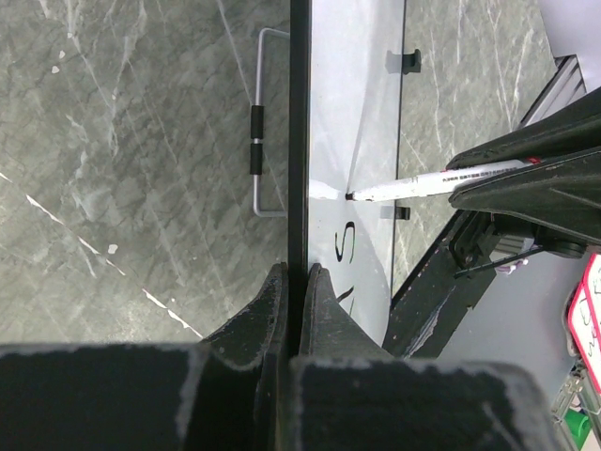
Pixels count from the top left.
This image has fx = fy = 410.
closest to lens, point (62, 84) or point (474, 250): Point (62, 84).
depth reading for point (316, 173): 140 mm.
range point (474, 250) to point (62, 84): 473 mm.
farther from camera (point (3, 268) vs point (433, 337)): Point (433, 337).
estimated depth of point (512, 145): 163 mm.
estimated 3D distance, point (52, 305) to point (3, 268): 38 mm.
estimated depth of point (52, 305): 281 mm.
